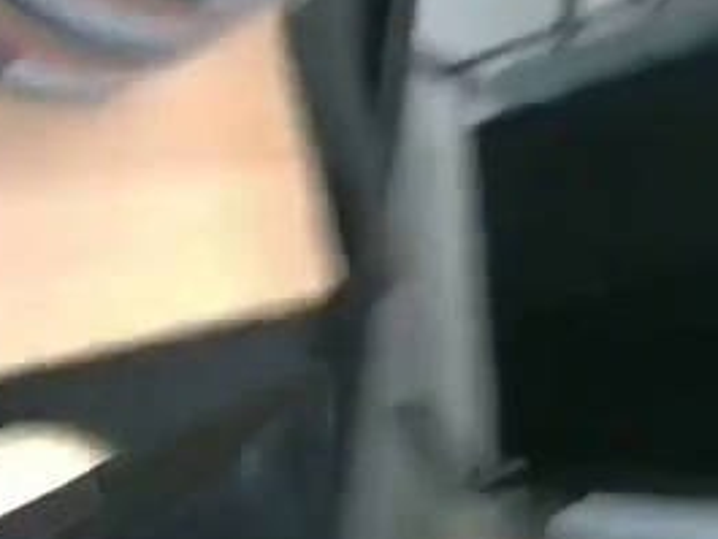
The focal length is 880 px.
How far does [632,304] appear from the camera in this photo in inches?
54.30

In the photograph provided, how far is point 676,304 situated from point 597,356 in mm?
176

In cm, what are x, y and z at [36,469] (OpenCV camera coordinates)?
(-8.7, 5.6, 26.5)

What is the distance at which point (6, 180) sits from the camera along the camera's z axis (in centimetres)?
25.1

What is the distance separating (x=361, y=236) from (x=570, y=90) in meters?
1.32

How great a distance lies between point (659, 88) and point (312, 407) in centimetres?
142.3

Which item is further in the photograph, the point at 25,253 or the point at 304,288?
the point at 304,288

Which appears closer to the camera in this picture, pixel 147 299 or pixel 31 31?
pixel 31 31

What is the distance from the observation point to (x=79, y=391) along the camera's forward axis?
0.27 metres

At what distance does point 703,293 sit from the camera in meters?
1.27

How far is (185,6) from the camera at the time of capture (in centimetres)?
19.2

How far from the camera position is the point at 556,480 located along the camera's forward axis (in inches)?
57.70

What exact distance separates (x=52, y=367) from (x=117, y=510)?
0.19 meters

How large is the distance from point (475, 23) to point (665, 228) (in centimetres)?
79.7

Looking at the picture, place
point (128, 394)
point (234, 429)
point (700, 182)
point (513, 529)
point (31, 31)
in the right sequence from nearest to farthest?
point (234, 429), point (31, 31), point (128, 394), point (700, 182), point (513, 529)

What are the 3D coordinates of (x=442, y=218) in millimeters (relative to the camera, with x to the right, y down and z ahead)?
(173, -102, 1745)

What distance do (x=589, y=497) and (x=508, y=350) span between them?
0.33 meters

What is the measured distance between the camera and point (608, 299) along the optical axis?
1423 mm

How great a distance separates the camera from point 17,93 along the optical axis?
252 millimetres

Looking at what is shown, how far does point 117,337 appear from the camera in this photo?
0.26 metres

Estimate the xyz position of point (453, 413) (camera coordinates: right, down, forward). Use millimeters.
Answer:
(185, 272, 1661)

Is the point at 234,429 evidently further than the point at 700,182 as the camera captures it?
No

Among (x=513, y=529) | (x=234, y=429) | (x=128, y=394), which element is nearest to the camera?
(x=234, y=429)
